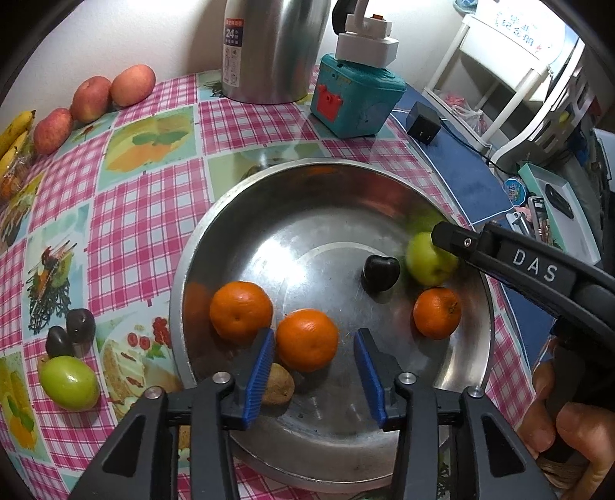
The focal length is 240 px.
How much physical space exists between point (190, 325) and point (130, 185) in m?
0.155

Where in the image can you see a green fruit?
(69, 381)

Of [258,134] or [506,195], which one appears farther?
[506,195]

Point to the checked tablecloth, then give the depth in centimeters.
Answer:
(146, 215), 15.3 centimeters

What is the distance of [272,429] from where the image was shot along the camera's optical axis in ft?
0.378

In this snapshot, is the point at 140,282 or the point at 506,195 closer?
the point at 140,282

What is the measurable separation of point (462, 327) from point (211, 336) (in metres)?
0.190

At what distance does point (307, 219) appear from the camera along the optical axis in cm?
17.9

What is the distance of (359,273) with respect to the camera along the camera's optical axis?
175 millimetres

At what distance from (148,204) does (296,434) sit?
0.671 feet

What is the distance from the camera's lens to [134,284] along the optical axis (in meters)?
0.134

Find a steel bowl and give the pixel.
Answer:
(292,192)

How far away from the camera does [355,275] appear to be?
173mm

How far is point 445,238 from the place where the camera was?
5.37 inches

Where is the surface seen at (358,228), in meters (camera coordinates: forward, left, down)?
(0.188, -0.038, -0.034)

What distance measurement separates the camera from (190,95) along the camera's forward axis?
22.2 cm

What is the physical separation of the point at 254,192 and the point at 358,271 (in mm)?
94

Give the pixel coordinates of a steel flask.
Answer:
(268, 49)

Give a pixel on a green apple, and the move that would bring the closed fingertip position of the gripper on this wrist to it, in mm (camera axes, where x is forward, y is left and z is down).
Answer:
(426, 261), offset (21, -81, -42)

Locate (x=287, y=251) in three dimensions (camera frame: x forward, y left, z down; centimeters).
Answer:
(16.8, 1.7, -1.4)

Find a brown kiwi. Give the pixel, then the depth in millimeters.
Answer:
[277,384], 116 millimeters

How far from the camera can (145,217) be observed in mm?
152
